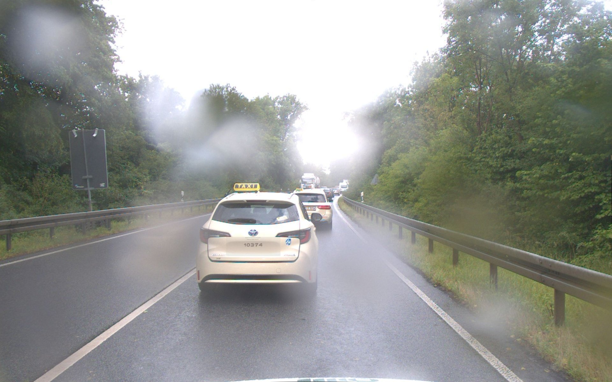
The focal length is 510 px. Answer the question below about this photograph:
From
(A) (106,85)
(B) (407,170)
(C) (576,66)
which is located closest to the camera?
(C) (576,66)

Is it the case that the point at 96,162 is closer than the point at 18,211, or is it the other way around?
the point at 18,211

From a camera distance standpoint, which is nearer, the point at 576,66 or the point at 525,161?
the point at 576,66

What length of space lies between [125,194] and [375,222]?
1308 cm

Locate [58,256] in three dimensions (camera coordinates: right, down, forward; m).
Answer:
(-5.56, 1.43, 11.33)

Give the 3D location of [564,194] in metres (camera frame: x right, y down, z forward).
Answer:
(5.63, 0.13, 11.43)

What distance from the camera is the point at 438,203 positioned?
22.1 m

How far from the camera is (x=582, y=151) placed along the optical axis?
39.4 feet

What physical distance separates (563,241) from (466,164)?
807 centimetres

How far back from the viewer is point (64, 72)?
18.1m

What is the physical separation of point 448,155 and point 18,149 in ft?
57.6

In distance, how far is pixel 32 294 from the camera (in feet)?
24.4

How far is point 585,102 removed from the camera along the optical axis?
10.6m

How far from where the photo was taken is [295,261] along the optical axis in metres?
6.73

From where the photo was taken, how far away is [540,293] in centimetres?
709

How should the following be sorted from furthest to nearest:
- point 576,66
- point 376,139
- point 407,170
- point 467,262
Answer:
point 376,139, point 407,170, point 576,66, point 467,262

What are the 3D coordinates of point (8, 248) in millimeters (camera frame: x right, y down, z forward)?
(-7048, 1341, 11985)

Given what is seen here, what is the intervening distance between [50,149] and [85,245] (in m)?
5.77

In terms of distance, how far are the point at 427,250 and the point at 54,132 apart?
13.4 meters

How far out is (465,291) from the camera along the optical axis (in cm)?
723

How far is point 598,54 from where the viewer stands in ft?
39.8

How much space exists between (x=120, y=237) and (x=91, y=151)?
4.05 metres

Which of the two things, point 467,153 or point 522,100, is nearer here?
point 522,100
